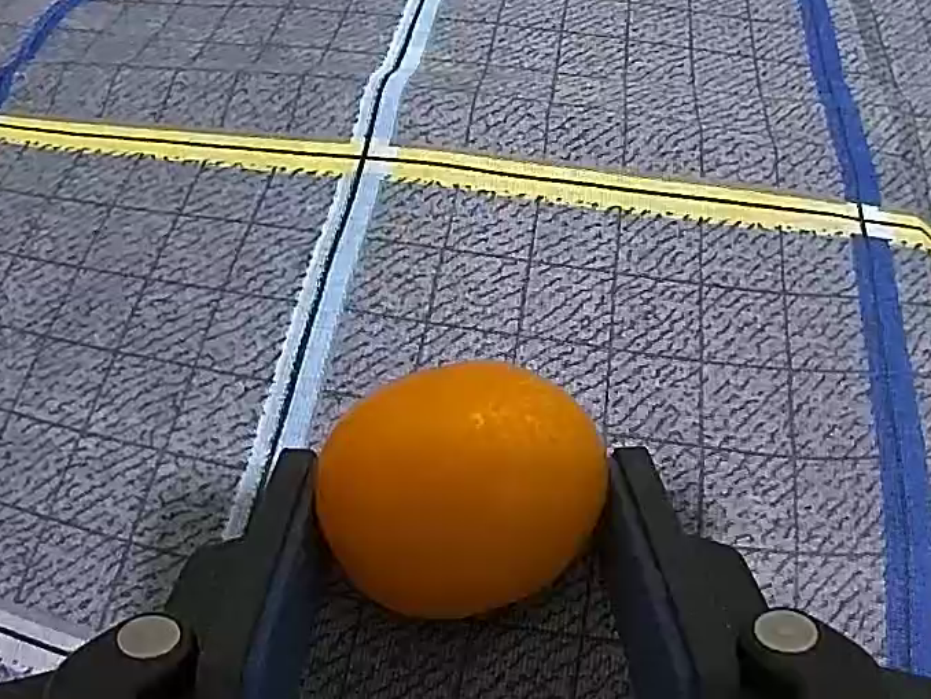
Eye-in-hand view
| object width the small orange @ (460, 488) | 3.7 cm |
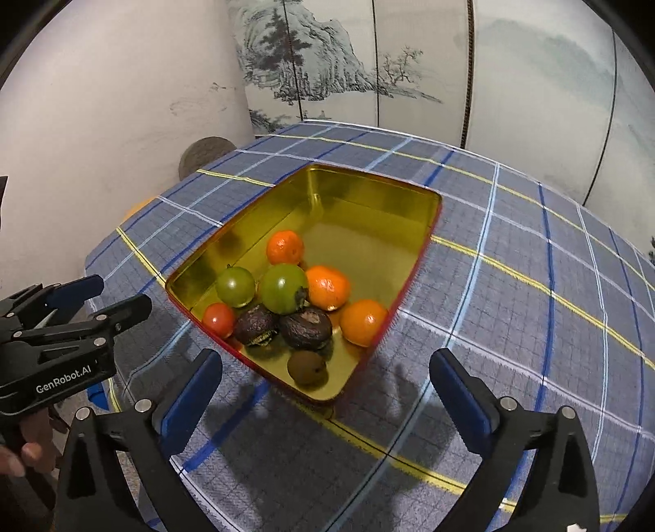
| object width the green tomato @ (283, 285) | 3.5 cm |
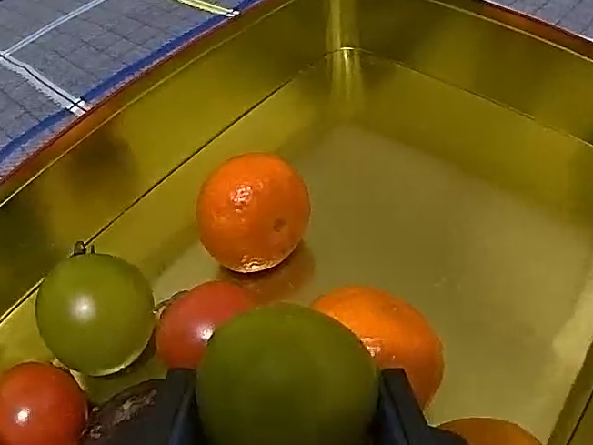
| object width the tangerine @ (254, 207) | 3.7 cm |
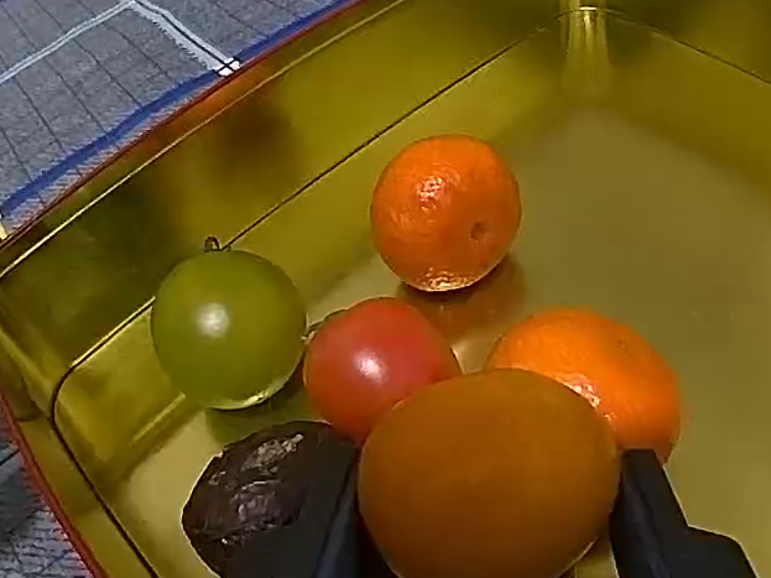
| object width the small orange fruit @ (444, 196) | 3.5 cm |
